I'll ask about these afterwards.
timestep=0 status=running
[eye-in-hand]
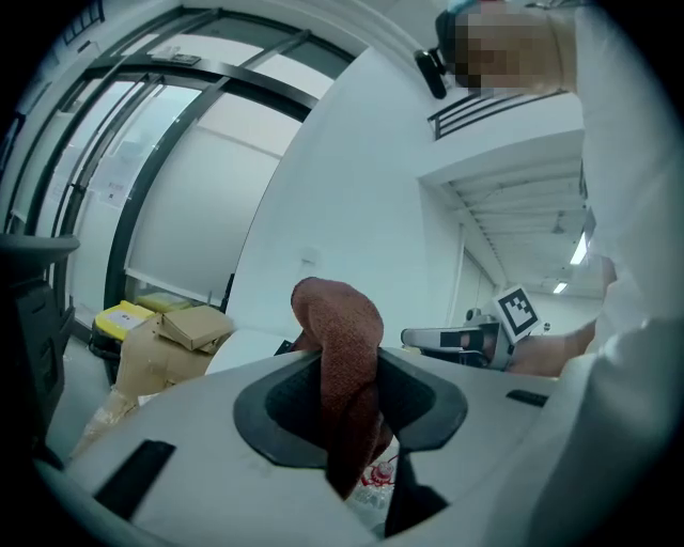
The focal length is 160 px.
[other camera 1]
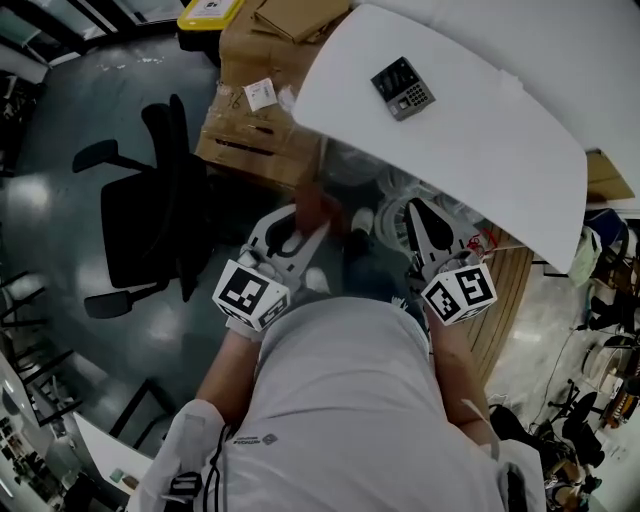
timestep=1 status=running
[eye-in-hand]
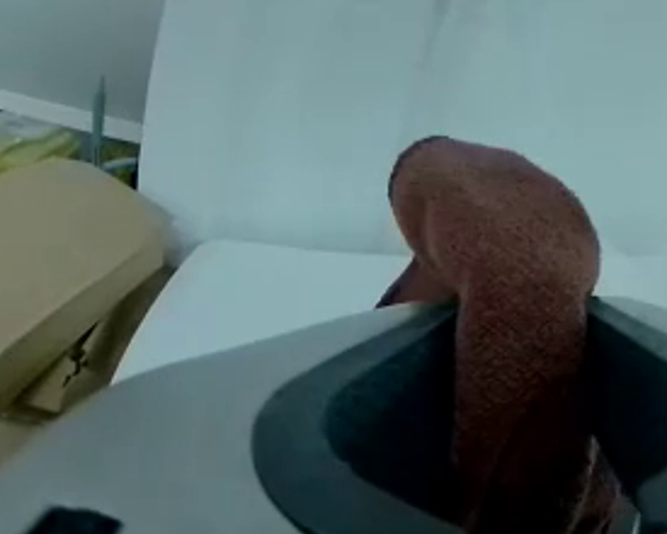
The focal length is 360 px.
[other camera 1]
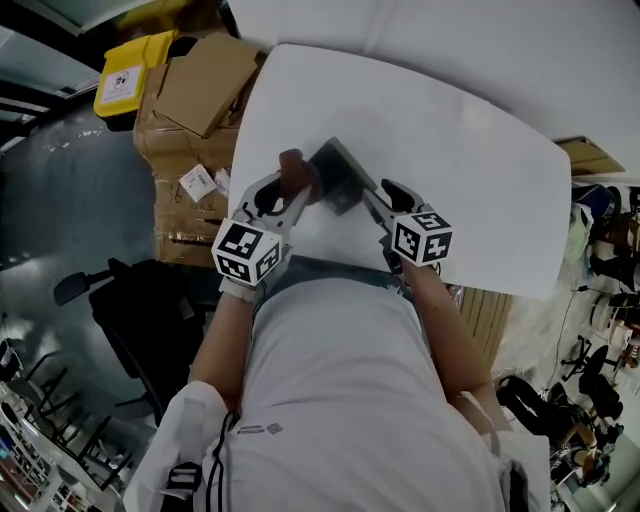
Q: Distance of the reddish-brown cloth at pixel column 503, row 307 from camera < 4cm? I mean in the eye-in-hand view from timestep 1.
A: No
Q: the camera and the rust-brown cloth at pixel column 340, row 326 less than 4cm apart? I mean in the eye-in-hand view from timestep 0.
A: No
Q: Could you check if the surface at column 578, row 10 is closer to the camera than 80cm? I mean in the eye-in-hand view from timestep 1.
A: Yes
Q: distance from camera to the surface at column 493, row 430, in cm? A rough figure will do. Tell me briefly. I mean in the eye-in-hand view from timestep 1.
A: It's about 10cm away.
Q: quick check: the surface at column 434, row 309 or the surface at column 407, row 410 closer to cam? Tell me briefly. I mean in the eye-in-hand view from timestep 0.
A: The surface at column 407, row 410 is closest.
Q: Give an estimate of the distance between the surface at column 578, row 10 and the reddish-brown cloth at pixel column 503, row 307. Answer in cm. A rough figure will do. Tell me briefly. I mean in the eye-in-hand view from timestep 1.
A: Roughly 66cm in a straight line.
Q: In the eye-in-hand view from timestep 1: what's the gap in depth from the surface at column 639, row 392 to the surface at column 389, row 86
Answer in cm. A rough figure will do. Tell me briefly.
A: By about 41cm.
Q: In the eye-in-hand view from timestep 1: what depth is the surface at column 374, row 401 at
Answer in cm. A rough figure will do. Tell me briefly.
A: About 8cm from the camera.
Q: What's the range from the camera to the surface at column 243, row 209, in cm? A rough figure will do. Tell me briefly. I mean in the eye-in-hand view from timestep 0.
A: The surface at column 243, row 209 sits about 100cm away.
